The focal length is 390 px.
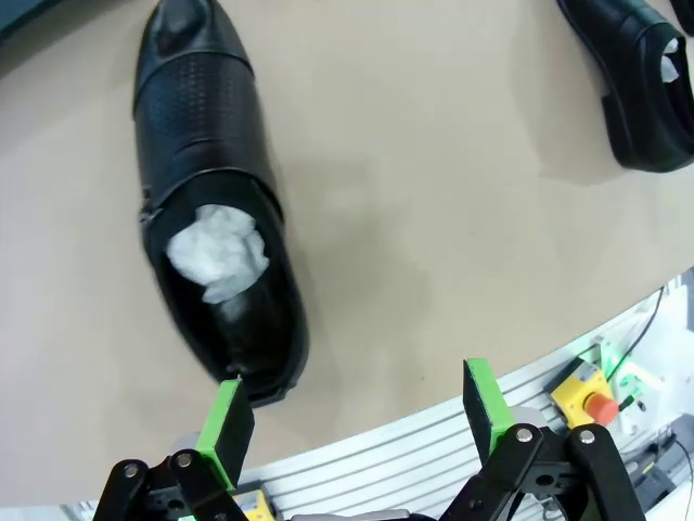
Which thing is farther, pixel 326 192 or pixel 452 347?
pixel 452 347

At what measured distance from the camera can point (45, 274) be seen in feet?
0.808

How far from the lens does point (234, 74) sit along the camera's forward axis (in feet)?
0.690

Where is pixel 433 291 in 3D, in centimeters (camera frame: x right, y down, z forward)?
(6.5, 1.8, 30.0)

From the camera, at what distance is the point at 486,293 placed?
309mm

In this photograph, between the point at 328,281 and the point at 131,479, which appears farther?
the point at 328,281

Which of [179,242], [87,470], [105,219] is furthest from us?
[87,470]

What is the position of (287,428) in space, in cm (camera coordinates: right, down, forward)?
(-4.9, 13.0, 30.0)

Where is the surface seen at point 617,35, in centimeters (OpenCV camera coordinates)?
(22.6, -19.5, 23.3)

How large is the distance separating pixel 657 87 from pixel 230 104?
322mm

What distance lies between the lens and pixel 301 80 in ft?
0.848

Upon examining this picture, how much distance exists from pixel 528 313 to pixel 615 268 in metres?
0.116

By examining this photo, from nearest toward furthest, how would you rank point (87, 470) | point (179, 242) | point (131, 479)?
point (131, 479), point (179, 242), point (87, 470)

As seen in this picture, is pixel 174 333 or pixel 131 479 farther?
pixel 174 333

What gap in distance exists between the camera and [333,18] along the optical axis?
9.98 inches

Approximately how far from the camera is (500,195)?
0.297 m

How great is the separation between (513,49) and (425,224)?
17.3 cm

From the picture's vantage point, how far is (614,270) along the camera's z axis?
33.0cm

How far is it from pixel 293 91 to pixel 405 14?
11.0cm

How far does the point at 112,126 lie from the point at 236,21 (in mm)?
120

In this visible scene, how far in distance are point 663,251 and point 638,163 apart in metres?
0.130

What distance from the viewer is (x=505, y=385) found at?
1.583 ft

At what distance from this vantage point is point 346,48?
0.850 feet
